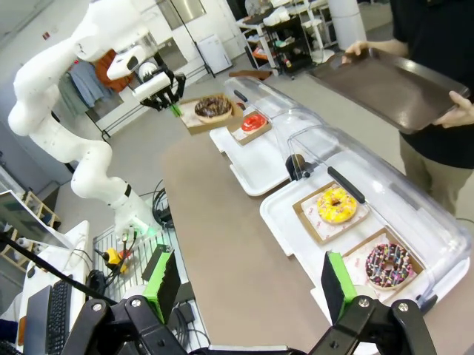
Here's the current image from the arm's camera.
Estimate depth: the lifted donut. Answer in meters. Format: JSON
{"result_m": 0.633}
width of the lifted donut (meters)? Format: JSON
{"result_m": 0.090}
